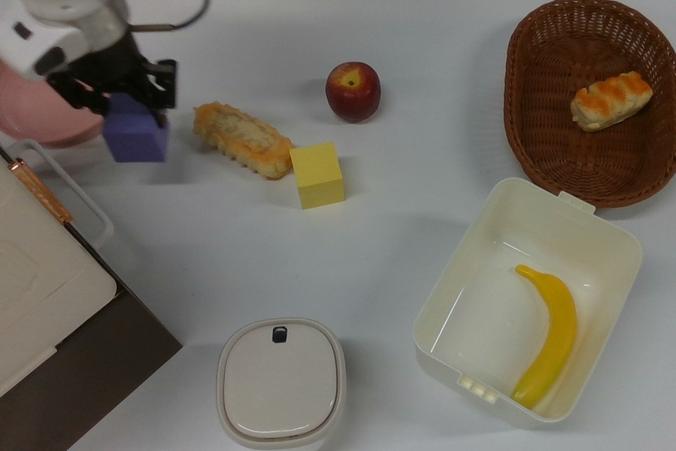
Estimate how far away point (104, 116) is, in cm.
79.9
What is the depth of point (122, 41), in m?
0.676
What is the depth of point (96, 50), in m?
0.665
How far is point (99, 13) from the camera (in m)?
0.619
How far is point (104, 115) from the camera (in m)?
0.797
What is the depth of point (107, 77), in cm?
69.5
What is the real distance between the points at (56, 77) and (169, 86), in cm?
11.8
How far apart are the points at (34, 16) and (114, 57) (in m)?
0.085
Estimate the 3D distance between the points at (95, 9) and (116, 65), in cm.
8.3
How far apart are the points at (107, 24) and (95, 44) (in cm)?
2.3
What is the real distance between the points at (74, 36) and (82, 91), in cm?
17.3
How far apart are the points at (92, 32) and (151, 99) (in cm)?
15.1
